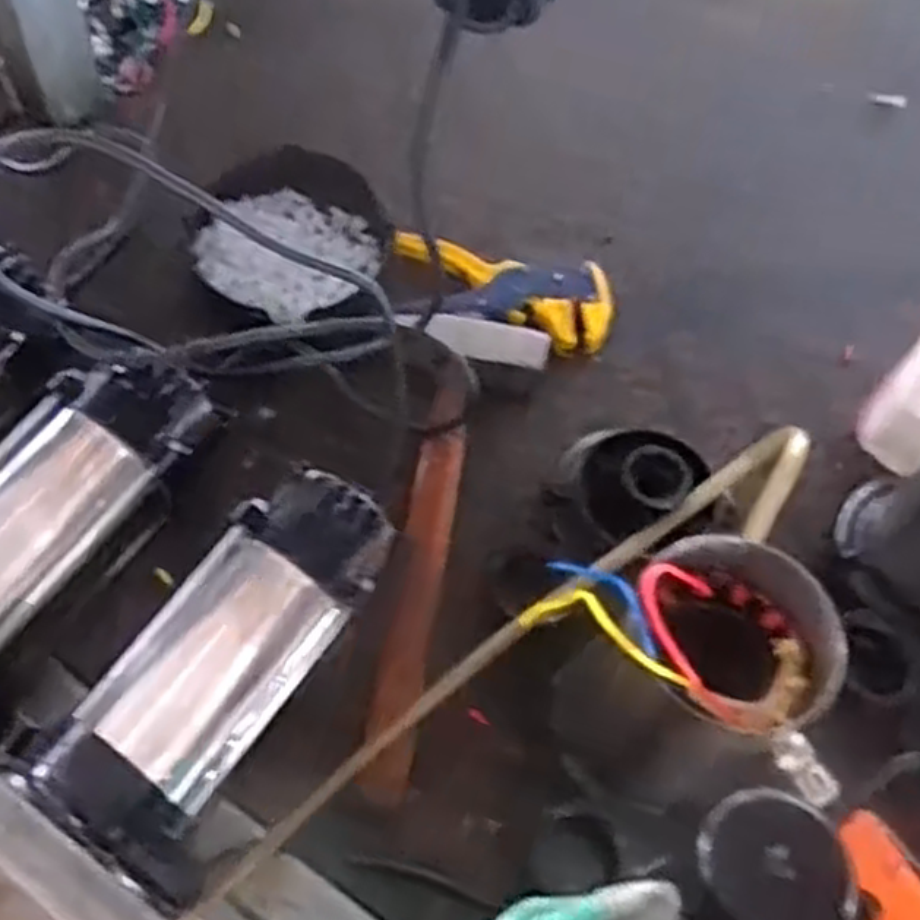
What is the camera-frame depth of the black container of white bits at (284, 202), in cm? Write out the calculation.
Edges: (188, 228), (393, 228)
True span across the line of sight: about 14.7 cm
Span in pixels = 393 - 188 = 205 px
Focal length: about 1050 px
Depth = focal length * true span / span in pixels = 1050 * 14.7 / 205 = 75.3 cm
